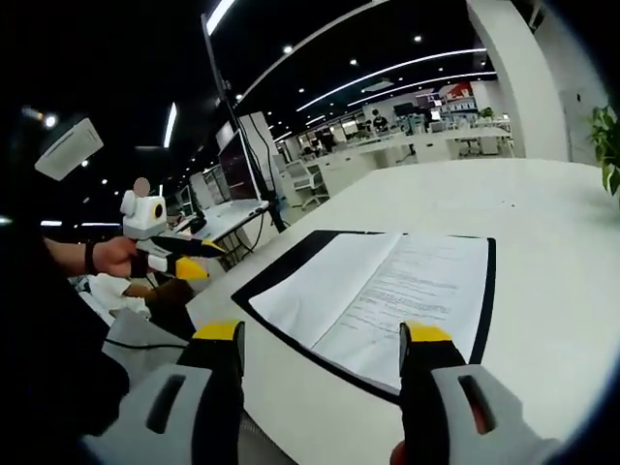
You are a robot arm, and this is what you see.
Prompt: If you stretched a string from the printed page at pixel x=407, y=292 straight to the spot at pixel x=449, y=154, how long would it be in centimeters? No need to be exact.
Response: 237cm

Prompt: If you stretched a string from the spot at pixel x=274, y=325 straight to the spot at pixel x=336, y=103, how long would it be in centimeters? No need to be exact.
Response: 604cm

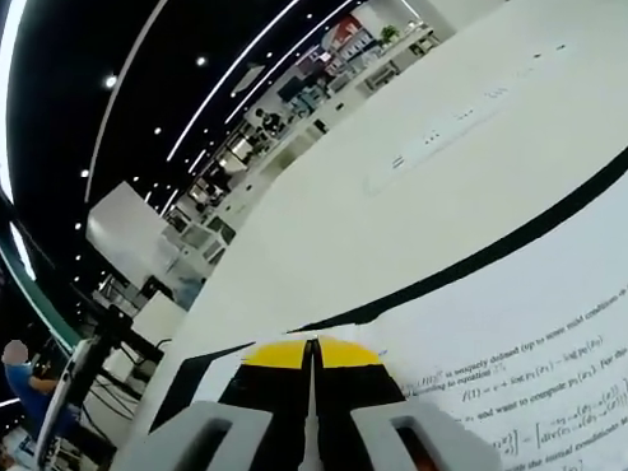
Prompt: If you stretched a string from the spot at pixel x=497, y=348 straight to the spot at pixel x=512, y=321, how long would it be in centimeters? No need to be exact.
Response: 1cm

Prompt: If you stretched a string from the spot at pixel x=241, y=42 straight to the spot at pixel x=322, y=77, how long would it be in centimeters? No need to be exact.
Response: 159cm

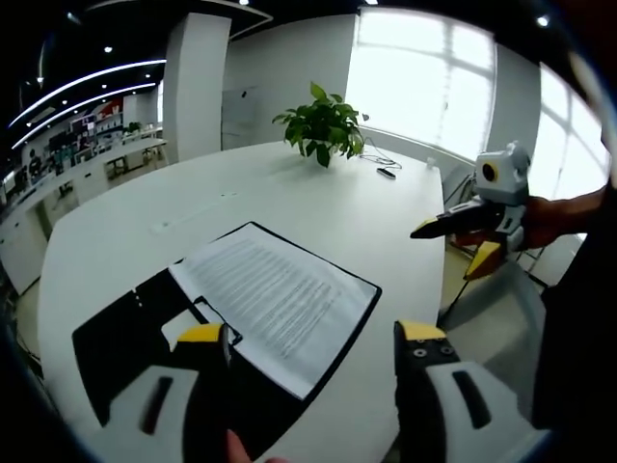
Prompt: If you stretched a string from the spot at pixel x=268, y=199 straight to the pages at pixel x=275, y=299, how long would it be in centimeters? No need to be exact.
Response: 35cm

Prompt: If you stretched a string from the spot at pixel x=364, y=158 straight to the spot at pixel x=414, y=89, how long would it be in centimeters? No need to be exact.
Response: 149cm

